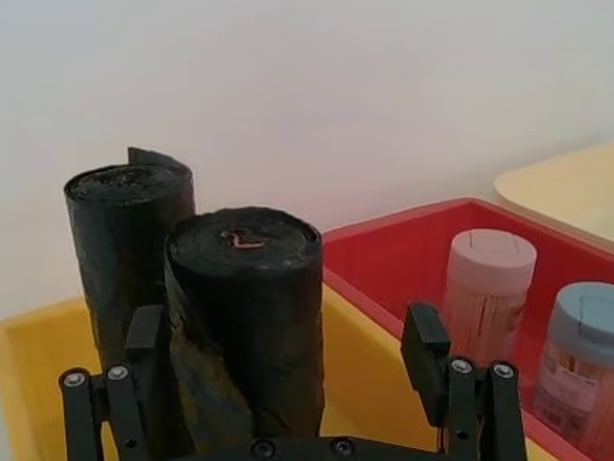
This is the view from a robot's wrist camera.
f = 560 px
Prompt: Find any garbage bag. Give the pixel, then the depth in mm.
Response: <243, 312>, 152 millimetres

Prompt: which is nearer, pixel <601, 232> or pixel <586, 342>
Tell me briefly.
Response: That would be pixel <586, 342>.

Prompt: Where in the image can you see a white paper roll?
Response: I can't find the white paper roll in this picture.

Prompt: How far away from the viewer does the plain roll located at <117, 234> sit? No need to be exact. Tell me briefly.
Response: The depth is 198 millimetres.

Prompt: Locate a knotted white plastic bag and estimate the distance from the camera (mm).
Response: I can't find the knotted white plastic bag in this picture.

